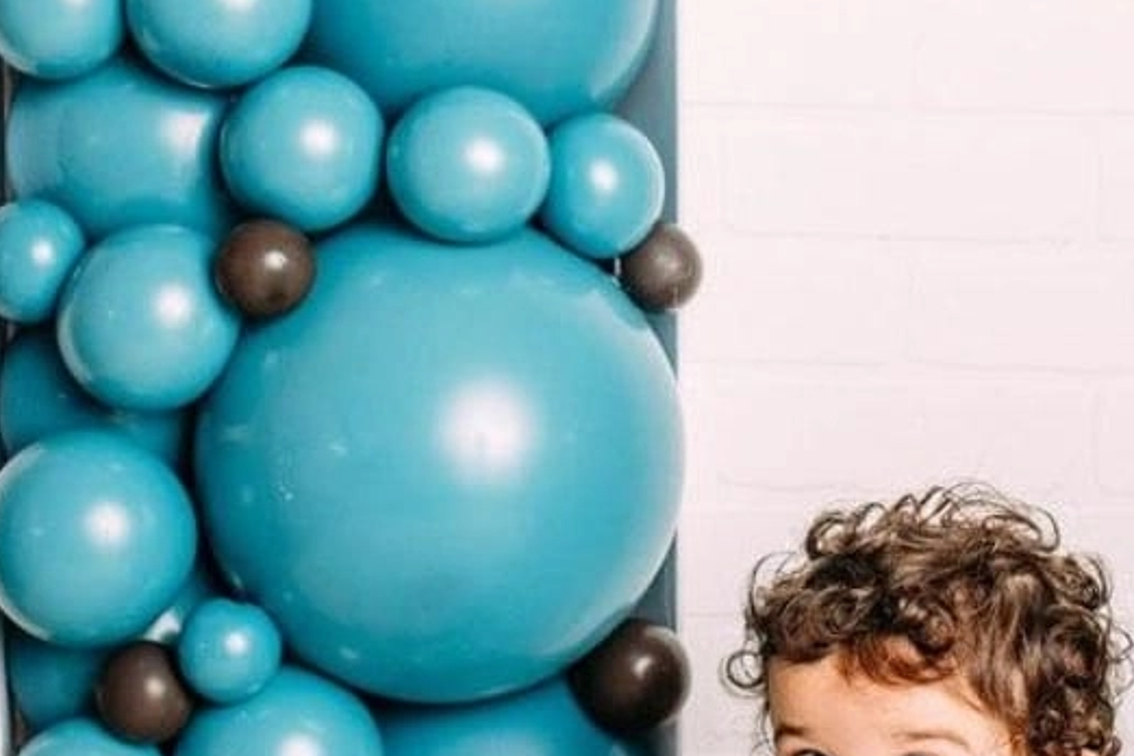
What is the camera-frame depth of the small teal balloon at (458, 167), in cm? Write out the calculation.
Edges: (385, 167), (551, 167)
Physical size parallel to the image plane ≈ 9.7 cm
Apparent size = 551 - 385 = 166 px
Focal length ≈ 2810 px
Depth = focal length × physical size / apparent size = 2810 × 9.7 / 166 = 164.2 cm
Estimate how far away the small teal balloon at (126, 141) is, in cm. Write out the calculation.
Edges: (3, 151), (215, 151)
Physical size parallel to the image plane ≈ 12.8 cm
Apparent size = 215 - 3 = 212 px
Depth = focal length × physical size / apparent size = 2810 × 12.8 / 212 = 169.7 cm
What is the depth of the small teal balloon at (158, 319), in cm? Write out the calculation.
Edges: (148, 224), (148, 416)
Physical size parallel to the image plane ≈ 11.2 cm
Apparent size = 416 - 224 = 192 px
Depth = focal length × physical size / apparent size = 2810 × 11.2 / 192 = 163.9 cm
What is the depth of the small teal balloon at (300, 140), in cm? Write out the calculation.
Edges: (308, 66), (309, 236)
Physical size parallel to the image plane ≈ 10.0 cm
Apparent size = √((309 - 308)² + (236 - 66)²) = 170 px
Depth = focal length × physical size / apparent size = 2810 × 10.0 / 170 = 165.3 cm
